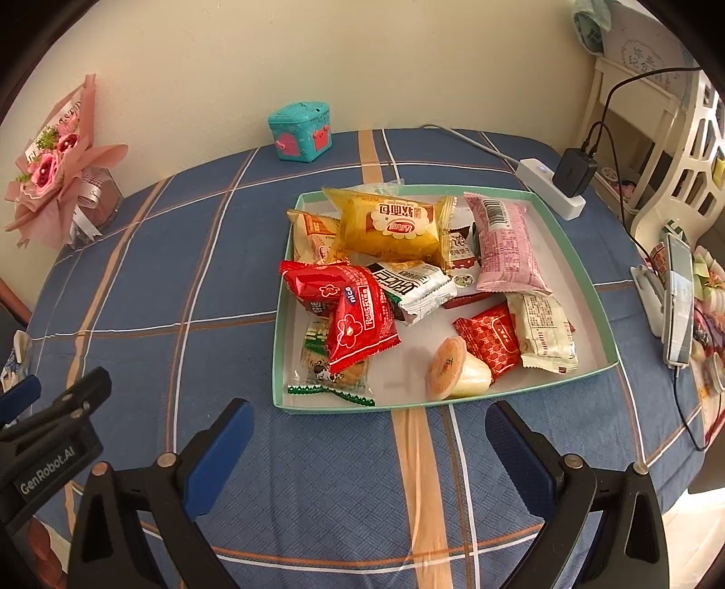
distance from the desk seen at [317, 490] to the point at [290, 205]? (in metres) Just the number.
0.307
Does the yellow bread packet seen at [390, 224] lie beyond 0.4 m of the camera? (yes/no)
No
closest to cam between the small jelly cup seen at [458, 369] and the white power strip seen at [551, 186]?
small jelly cup
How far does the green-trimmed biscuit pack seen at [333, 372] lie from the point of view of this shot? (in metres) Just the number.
0.164
